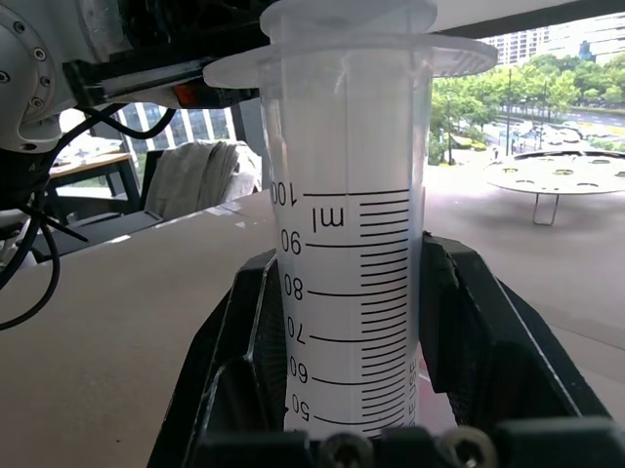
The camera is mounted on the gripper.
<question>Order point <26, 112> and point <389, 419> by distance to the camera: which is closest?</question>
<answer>point <389, 419></answer>
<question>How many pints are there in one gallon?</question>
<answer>There are eight pints in one gallon.</answer>
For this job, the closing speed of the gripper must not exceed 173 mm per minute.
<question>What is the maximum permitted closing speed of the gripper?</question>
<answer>The maximum permitted closing speed is 173 mm per minute.</answer>
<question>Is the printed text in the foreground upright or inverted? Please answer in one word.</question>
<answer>Inverted</answer>
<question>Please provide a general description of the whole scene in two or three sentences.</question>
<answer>A translucent white syringe barrel with black graduation marks is held between dark gripper jaws above a pale table. Part of a robot arm with black cables is visible at the upper left, near a chair with a light grey cloth over it. Trees, parked vehicles and buildings can be seen through the windows behind.</answer>
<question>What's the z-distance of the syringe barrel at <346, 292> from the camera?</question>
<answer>0.080 metres</answer>
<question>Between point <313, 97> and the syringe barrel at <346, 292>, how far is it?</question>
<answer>0.039 metres</answer>
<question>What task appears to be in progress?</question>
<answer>The gripper appears to be holding or moving a graduated syringe barrel above a table.</answer>
